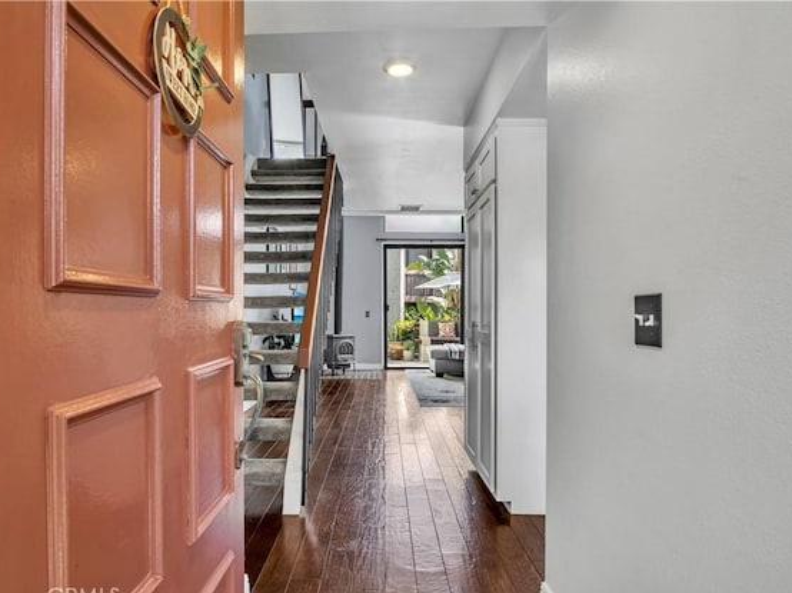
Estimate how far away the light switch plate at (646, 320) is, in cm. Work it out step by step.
Edges: (648, 293), (648, 346)
True size ≈ 11.9 cm
Size in the image = 346 − 293 = 53 px
Focal length ≈ 490 px
Depth = focal length × true size ÷ size in the image = 490 × 11.9 ÷ 53 = 110.0 cm
